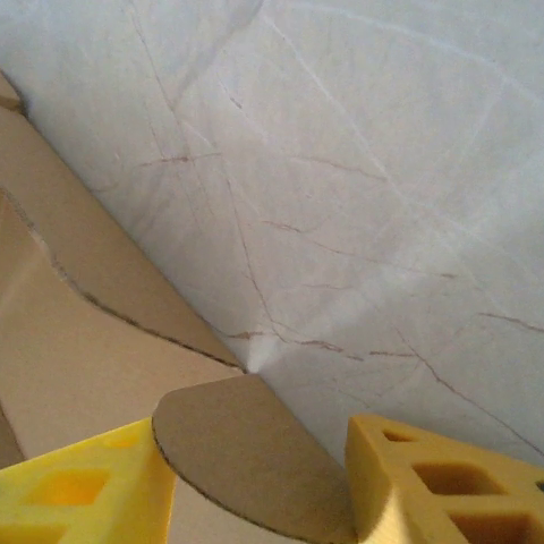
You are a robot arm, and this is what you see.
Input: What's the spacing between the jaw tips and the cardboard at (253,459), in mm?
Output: 5 millimetres
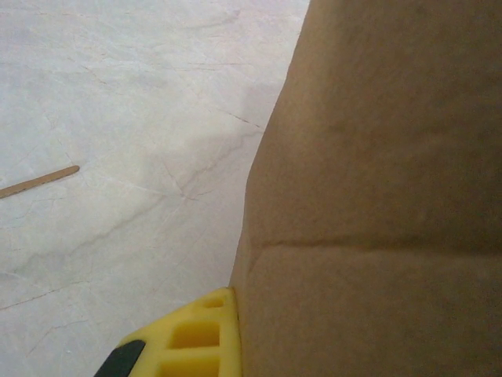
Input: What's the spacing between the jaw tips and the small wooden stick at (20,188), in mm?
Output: 127 millimetres
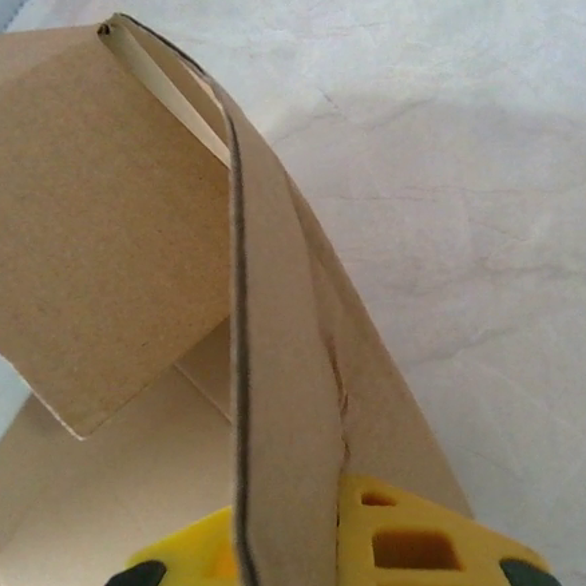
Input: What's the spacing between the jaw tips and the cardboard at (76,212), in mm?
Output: 64 millimetres
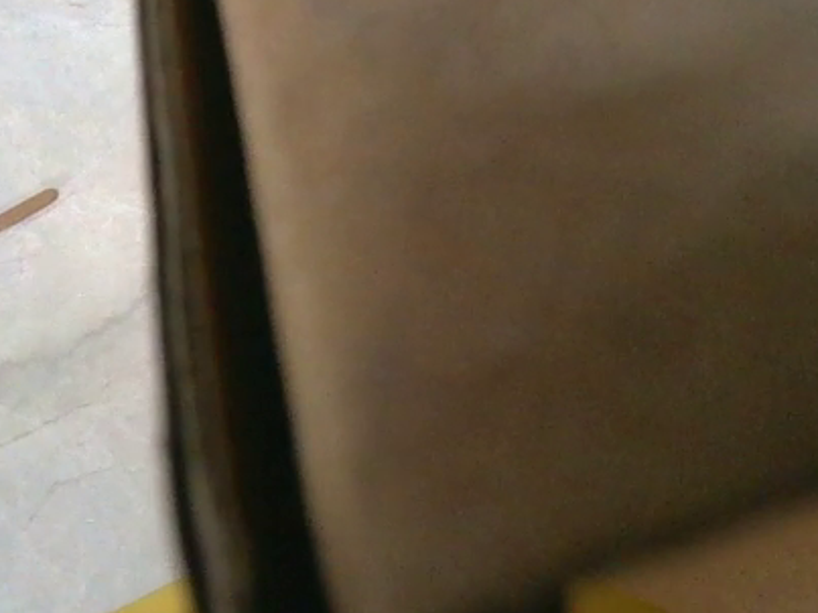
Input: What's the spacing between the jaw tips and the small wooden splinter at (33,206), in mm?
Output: 152 millimetres
